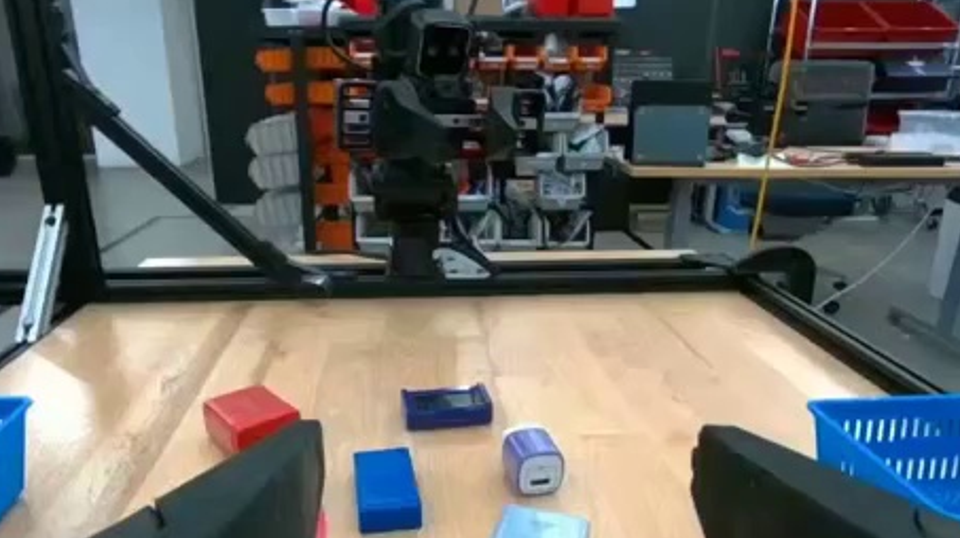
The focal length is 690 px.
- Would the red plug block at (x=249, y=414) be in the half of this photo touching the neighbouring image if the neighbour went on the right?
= no
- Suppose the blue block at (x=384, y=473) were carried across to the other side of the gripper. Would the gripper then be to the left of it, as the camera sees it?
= yes
